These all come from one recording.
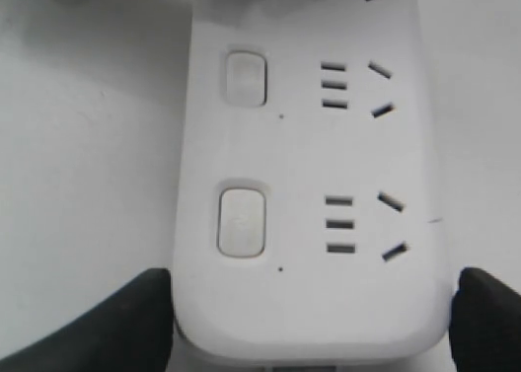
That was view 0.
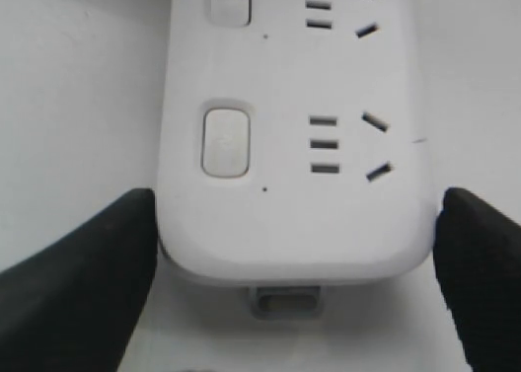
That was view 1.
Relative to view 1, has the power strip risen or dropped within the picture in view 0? Dropped
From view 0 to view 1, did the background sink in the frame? No
